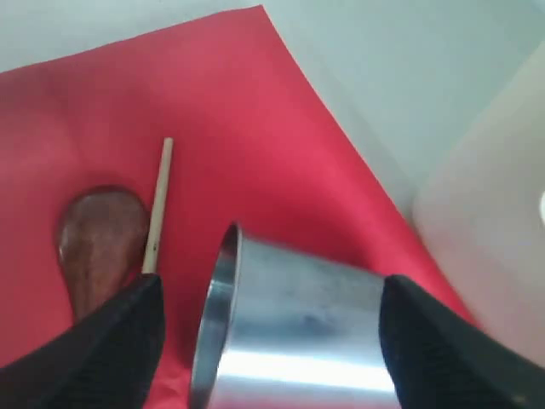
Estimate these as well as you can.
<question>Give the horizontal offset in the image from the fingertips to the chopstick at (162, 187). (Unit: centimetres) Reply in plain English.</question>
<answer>The off-center distance of the chopstick at (162, 187) from the gripper centerline is 5.6 cm to the left.</answer>
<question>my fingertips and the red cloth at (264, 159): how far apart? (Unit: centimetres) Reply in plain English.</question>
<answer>The red cloth at (264, 159) sits 12.3 cm from the gripper's fingertips.</answer>
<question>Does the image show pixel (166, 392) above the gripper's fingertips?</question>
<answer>No.</answer>
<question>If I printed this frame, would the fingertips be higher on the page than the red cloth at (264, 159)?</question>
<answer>No.</answer>
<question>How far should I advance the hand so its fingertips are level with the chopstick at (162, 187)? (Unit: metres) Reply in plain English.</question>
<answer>Moving straight along its axis, the tool tip reaches the level of the chopstick at (162, 187) after 0.103 m.</answer>
